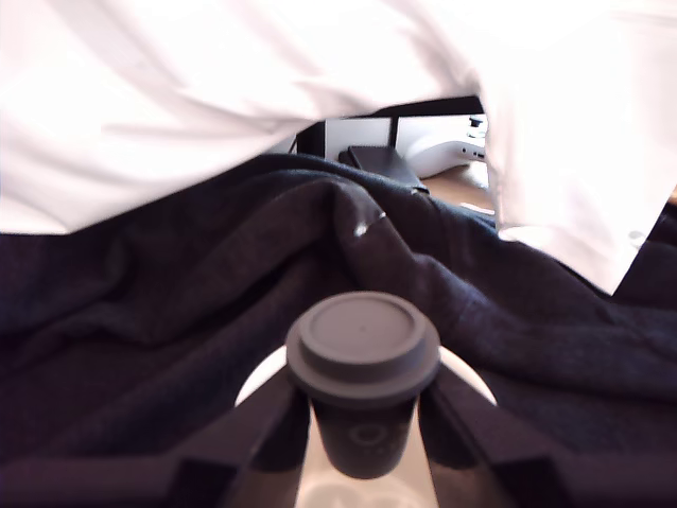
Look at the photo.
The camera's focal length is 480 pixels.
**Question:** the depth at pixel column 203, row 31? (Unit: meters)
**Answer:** About 0.240 meters.

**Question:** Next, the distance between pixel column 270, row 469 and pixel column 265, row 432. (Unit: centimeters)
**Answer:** About 0.9 centimeters.

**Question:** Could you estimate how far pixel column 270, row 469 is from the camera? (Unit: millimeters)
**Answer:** About 93 millimeters.

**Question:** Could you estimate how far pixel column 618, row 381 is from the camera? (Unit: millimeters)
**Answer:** About 260 millimeters.

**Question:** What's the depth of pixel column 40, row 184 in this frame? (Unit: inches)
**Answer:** About 11.0 inches.

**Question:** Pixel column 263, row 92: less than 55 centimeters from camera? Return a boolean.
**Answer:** True

